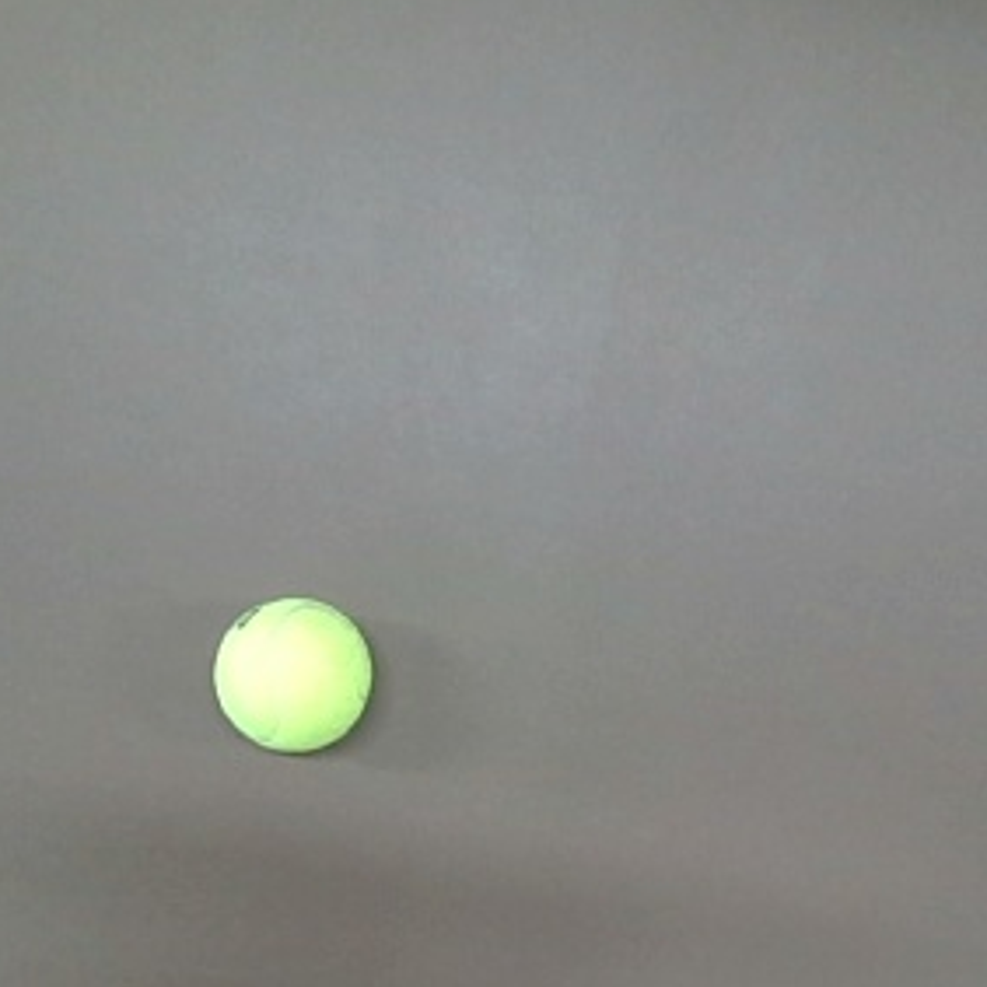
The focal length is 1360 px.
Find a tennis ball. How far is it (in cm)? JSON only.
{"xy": [295, 656], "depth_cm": 56.0}
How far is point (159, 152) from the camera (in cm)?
58.8
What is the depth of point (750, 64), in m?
0.584
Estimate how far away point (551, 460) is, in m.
0.603
